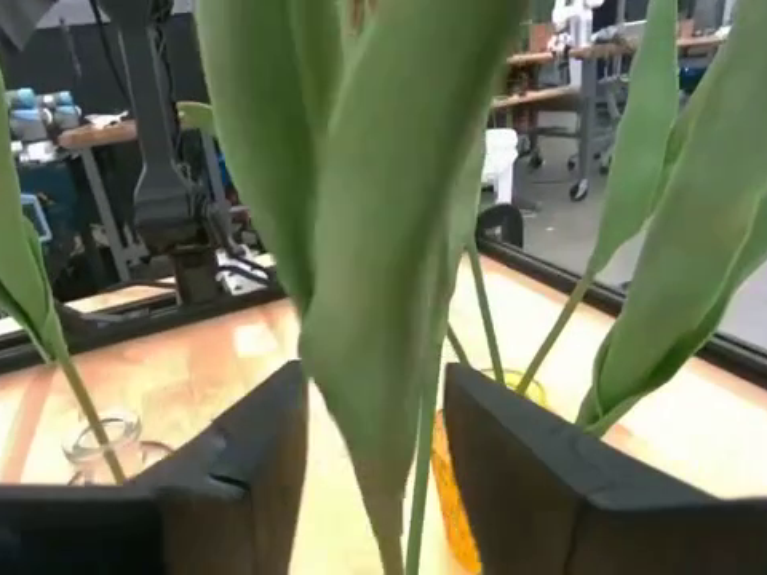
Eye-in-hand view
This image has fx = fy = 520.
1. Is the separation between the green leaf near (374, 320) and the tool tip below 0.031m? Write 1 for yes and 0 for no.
1
